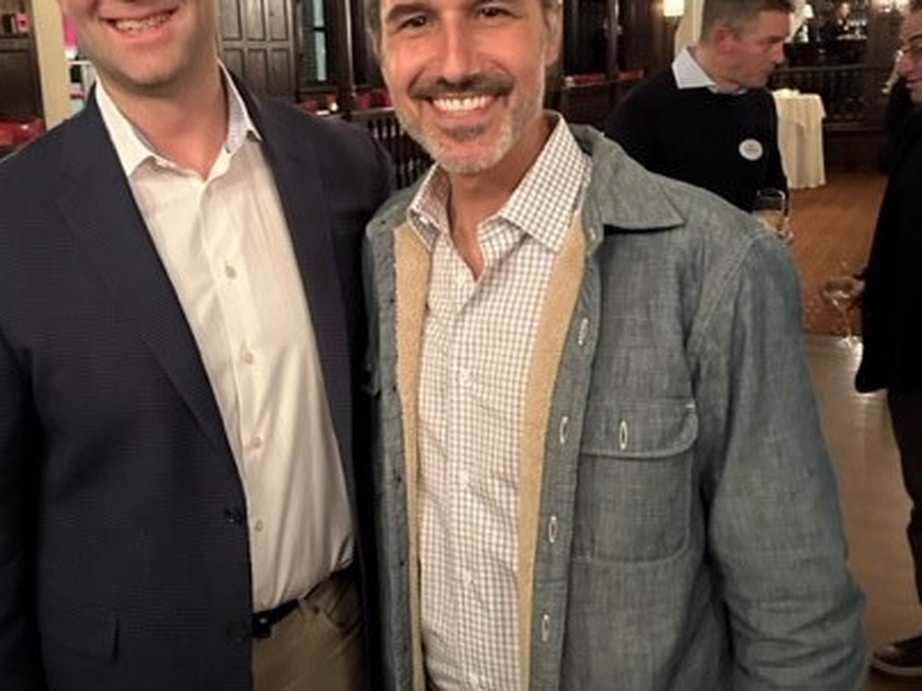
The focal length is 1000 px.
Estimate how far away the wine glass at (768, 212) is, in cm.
332.9
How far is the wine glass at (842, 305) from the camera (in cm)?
284.8
